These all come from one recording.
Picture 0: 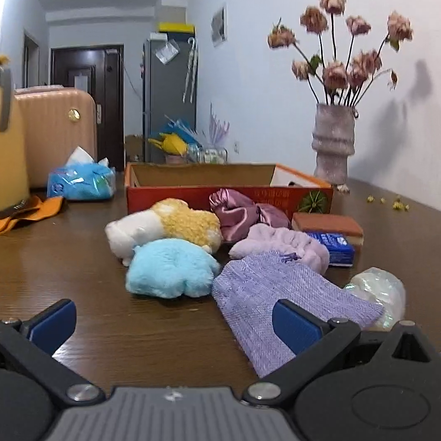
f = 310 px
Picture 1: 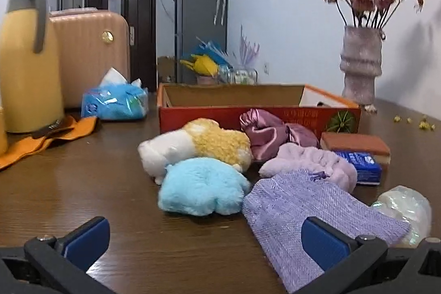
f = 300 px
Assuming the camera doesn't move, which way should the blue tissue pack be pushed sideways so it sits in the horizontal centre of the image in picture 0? Left.
